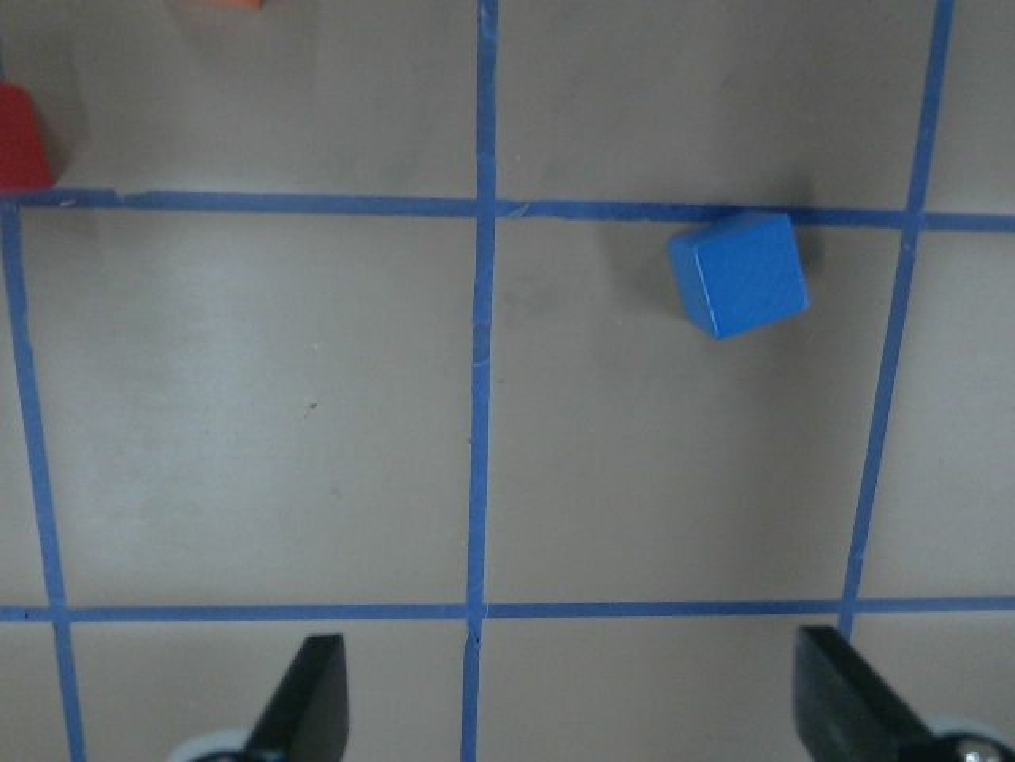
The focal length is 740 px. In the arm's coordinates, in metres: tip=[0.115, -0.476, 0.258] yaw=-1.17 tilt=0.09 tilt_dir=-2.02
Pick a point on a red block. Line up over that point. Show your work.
Red block: pixel (22, 154)
Going straight down, the gripper lands at: (503, 399)
Gap right in the picture ≈ -0.228 m
Gap up in the picture ≈ 0.136 m
Picture right, in the arm's axes = (cos(yaw), sin(yaw)) = (cos(-1.17), sin(-1.17)) = (0.390, -0.921)
Picture up, in the arm's axes = (-sin(yaw), cos(yaw)) = (0.921, 0.390)
Move = gap right × picture right + gap up × picture up = -0.228 × (0.390, -0.921) + 0.136 × (0.921, 0.390) = (0.036, 0.263) m
Goal = tip + move = (0.115, -0.476) + (0.036, 0.263) = (0.151, -0.213) m
Distance to move = √(0.036² + 0.263²) = 0.265 m
Lined up to begin with (within 0.02 m)? 0.265 ≥ 0.02, so no
